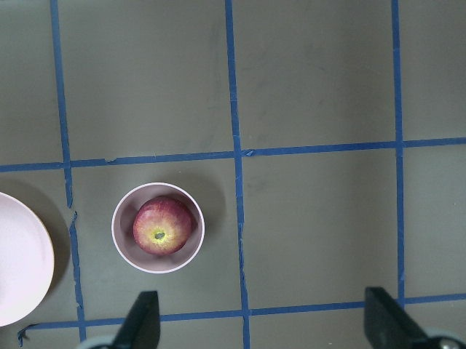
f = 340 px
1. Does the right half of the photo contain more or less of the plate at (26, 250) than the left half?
less
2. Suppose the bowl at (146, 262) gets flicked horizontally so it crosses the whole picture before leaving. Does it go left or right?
right
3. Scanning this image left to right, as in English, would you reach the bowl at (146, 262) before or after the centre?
before
